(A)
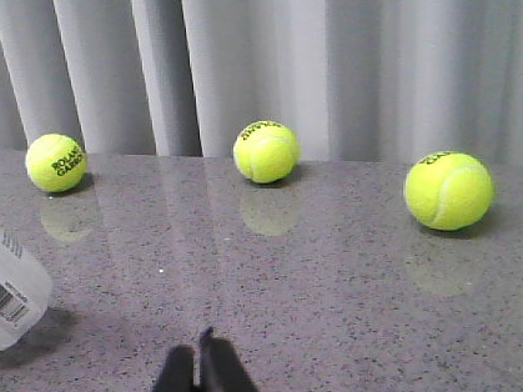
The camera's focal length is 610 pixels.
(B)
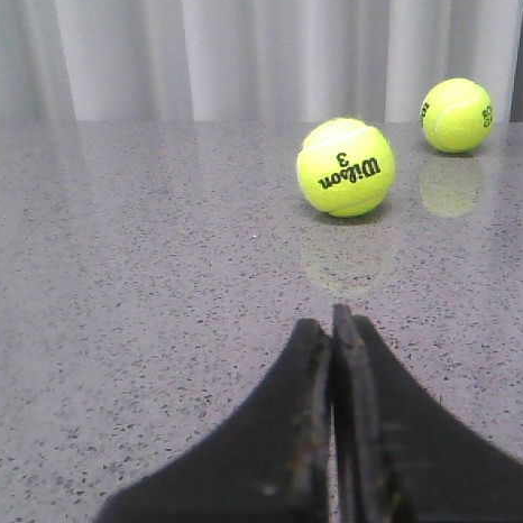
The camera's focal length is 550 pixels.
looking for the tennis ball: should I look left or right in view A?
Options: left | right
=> left
